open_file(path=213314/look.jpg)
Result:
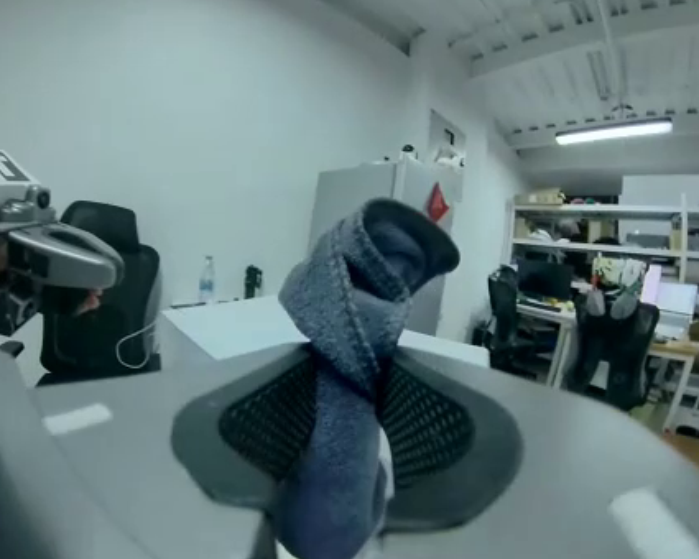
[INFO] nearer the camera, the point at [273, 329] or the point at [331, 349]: point at [331, 349]
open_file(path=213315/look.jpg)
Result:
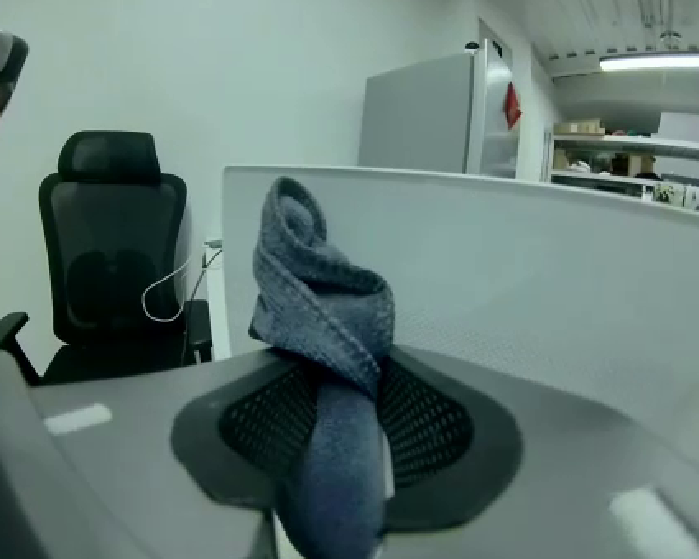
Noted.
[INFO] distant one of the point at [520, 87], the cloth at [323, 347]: point at [520, 87]
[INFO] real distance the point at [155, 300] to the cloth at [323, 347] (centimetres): 92.3
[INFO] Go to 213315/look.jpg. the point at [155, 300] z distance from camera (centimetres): 73.9
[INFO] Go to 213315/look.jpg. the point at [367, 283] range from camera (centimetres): 9.5
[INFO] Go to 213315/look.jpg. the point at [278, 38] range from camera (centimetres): 69.1
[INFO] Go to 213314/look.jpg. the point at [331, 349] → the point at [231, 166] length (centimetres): 124.4
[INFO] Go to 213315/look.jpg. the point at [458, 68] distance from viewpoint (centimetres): 57.2
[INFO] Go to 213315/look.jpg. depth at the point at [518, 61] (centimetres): 116.2
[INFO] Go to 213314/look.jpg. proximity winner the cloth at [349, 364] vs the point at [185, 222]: cloth at [349, 364]
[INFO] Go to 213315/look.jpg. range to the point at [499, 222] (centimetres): 7.6
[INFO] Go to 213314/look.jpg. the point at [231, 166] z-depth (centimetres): 105.0
